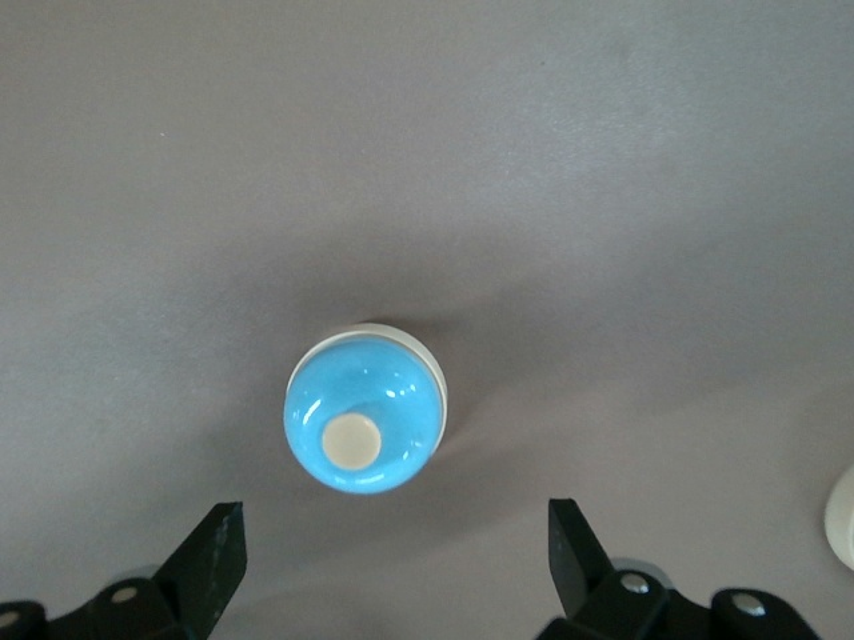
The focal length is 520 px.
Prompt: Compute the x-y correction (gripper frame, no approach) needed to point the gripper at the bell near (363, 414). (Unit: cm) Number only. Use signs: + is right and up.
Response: [-1.1, 2.8]

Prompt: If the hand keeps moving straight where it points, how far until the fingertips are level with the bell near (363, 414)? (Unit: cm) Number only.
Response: 1.2

